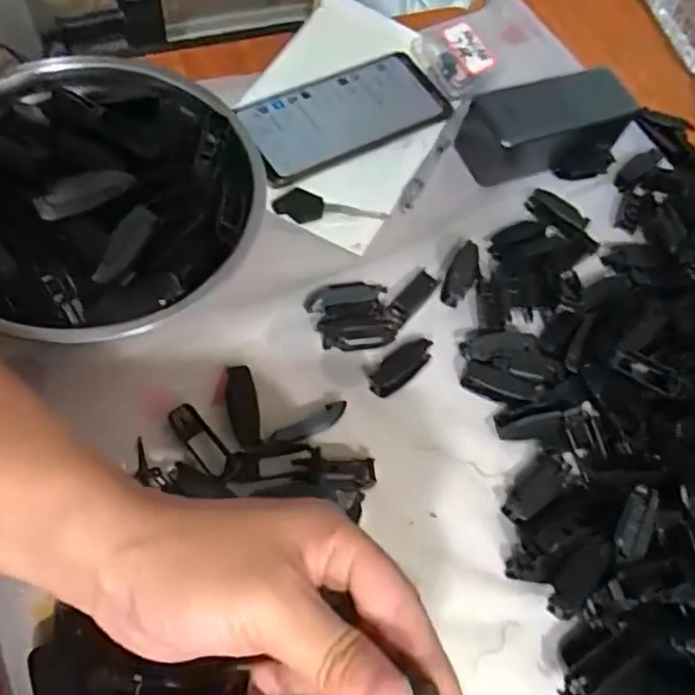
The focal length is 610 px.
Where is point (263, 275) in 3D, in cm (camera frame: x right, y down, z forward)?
(-5.7, -4.9, 40.9)

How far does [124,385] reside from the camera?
360 millimetres

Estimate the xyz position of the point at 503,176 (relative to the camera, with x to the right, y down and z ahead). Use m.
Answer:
(0.121, -0.133, 0.472)

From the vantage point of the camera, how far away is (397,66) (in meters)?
0.493

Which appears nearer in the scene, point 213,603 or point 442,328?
point 213,603

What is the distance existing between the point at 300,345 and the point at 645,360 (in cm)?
22.6

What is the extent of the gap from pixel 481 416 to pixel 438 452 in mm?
39

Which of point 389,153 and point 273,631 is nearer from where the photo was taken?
point 273,631

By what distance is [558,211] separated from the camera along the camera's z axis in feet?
1.507

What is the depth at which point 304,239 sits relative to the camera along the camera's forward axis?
1.406 feet

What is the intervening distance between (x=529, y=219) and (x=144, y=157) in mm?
277

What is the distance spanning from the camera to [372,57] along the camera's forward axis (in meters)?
0.495

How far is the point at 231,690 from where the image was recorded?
304mm

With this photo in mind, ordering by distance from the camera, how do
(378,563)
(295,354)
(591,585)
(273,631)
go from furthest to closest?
(295,354) → (591,585) → (378,563) → (273,631)

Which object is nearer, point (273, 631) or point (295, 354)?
point (273, 631)

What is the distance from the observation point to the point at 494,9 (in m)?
0.544

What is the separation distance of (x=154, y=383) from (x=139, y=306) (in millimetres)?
55

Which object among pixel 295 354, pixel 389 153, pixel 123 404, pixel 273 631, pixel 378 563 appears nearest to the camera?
pixel 273 631

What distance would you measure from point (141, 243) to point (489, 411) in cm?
23.8

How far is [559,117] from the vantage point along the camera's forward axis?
0.441 metres

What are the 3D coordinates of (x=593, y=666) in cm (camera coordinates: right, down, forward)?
(12.9, 16.7, 31.8)

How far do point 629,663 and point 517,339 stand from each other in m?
0.193

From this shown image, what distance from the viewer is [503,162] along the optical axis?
46.5 cm
